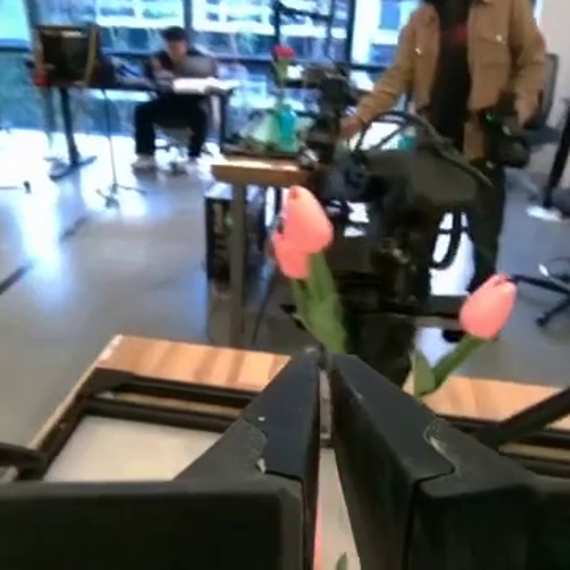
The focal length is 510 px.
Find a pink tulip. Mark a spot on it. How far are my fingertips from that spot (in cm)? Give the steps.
Where the fingertips would meet: at (323, 379), depth ≈ 11.0 cm
Pink tulip: at (486, 307), depth ≈ 39.7 cm
Forward = object depth − fingertip depth = 39.7 − 11.0 = 28.7 cm
Right of the fingertips ≈ 15.3 cm
Down from the fingertips ≈ -0.5 cm
Total distance = √(forward² + right² + down²) = √(28.7² + 15.3² + (-0.5)²) = 32.5 cm
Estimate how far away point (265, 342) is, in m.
2.254
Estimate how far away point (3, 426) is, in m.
1.795
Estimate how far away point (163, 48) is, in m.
3.946
